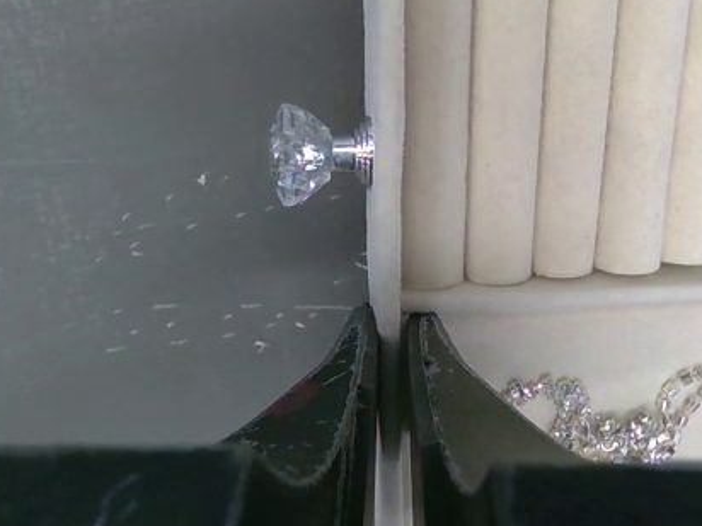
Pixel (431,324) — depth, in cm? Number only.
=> 13.4
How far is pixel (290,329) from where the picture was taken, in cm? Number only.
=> 22.0
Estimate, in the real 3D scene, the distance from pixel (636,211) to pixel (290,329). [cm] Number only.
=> 11.3
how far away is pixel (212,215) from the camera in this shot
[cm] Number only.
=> 20.3
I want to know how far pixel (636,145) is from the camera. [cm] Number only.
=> 17.2
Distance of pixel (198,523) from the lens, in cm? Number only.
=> 3.3
